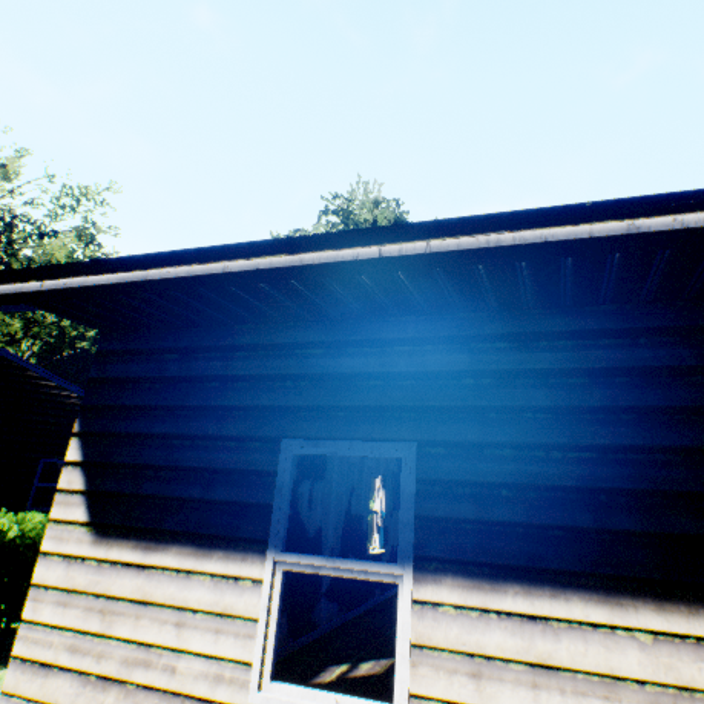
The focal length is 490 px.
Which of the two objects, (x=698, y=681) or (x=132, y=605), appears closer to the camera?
(x=698, y=681)

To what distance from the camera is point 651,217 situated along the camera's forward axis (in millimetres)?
1995

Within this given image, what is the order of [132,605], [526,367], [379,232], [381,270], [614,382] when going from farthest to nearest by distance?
[132,605]
[526,367]
[614,382]
[381,270]
[379,232]

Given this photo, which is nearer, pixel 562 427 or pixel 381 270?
pixel 381 270

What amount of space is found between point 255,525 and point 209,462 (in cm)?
63

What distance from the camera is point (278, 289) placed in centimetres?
338

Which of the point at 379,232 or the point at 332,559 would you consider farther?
the point at 332,559

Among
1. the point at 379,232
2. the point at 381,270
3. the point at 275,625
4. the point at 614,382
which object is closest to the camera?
the point at 379,232

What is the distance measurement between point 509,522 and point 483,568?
1.01 feet

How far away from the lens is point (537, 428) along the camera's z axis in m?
3.13

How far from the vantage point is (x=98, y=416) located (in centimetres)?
455

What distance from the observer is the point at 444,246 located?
2.35 m

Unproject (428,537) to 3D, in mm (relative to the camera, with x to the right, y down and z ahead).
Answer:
(499, 1155, 3228)

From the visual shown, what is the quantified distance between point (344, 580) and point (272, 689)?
6324 mm

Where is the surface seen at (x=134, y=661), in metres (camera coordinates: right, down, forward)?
(-1.49, 2.12, 3.80)

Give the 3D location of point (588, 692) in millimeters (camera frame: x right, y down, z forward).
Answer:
(1259, 1780, 2723)

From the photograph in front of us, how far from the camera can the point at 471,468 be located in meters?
3.23

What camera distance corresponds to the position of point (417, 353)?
357 centimetres

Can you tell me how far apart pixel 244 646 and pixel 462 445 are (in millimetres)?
1939

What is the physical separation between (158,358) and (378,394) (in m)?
2.09

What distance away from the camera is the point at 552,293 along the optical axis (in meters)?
3.06

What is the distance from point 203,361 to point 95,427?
3.74 feet

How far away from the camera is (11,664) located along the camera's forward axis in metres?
4.19
